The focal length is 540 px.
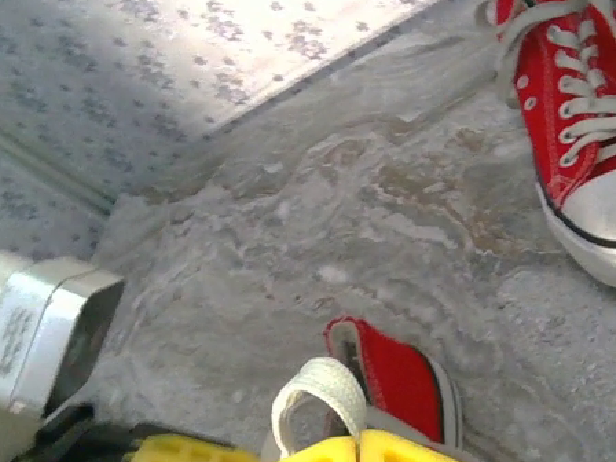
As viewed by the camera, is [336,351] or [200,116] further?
[200,116]

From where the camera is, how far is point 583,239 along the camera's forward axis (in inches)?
9.25

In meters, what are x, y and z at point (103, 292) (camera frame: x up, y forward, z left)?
(-0.020, 0.176, 0.065)

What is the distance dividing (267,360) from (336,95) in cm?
27.5

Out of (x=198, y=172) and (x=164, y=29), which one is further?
(x=198, y=172)

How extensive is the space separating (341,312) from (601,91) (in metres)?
0.21

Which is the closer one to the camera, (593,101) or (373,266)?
(593,101)

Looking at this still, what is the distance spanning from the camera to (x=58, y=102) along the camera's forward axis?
0.70m

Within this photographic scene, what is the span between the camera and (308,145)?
0.52 metres

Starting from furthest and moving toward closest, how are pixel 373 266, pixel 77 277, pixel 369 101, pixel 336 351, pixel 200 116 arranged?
pixel 200 116, pixel 369 101, pixel 373 266, pixel 336 351, pixel 77 277

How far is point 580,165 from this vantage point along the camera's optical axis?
0.832 ft

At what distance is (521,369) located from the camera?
0.857 feet

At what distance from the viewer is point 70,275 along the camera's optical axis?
17.4 cm

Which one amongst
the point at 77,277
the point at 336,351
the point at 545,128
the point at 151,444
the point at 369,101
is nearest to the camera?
the point at 77,277

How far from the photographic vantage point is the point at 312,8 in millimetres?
538

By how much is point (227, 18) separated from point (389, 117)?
221 mm

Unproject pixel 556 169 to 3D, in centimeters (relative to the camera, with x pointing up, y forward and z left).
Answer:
(3.1, 26.7, -12.7)

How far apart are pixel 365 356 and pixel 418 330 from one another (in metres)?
0.08

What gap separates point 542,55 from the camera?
0.973 ft

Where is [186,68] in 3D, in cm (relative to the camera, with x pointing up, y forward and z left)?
(18.2, 62.3, 13.5)

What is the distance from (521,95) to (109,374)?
1.487 ft

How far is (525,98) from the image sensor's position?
308 mm

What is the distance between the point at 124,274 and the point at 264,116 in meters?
0.25
